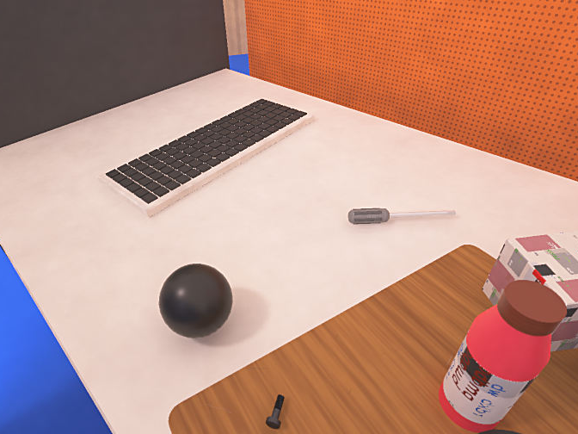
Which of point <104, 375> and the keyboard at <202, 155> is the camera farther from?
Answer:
keyboard at <202, 155>
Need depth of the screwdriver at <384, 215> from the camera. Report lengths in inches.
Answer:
18.3
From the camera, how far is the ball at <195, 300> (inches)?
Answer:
12.2
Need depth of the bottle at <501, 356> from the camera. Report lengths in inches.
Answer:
9.3
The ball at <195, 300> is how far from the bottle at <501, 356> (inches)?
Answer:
8.5
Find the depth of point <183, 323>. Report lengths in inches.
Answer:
12.2
